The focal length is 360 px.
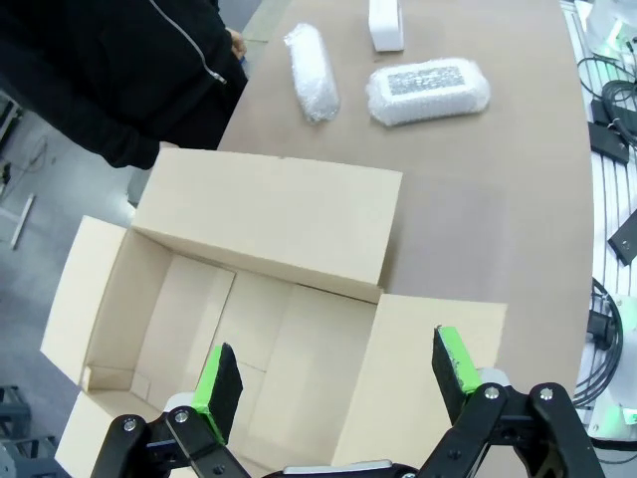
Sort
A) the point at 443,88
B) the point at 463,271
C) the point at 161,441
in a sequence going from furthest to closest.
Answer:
the point at 443,88 > the point at 463,271 > the point at 161,441

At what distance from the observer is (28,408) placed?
1.72 meters

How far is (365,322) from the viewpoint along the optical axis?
0.43m

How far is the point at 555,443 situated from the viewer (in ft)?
0.22

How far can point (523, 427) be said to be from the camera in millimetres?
84

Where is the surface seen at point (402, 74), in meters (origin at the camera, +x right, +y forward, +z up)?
(0.123, 0.472, 0.243)

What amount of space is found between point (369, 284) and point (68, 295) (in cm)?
44.5

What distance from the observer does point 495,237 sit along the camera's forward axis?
1.365 feet

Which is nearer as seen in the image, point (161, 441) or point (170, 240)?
point (161, 441)

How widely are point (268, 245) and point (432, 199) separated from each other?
22.5 cm

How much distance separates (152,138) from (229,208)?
41.1 centimetres

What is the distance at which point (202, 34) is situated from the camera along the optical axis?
2.068 ft

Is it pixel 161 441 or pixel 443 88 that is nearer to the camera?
pixel 161 441

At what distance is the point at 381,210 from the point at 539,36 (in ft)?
1.65

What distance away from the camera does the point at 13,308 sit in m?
2.07

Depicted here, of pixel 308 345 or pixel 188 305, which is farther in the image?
pixel 188 305

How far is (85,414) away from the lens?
37.3 cm

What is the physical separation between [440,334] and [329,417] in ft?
1.06

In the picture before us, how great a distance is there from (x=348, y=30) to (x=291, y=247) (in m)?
0.48

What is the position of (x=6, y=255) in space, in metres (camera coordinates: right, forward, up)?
(-2.718, 2.306, -0.110)

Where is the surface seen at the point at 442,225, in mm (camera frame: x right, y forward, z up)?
(160, 441, 22)

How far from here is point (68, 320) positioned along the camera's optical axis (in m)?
0.44

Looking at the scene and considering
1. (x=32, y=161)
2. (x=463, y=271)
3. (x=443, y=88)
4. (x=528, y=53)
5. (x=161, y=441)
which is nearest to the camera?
(x=161, y=441)
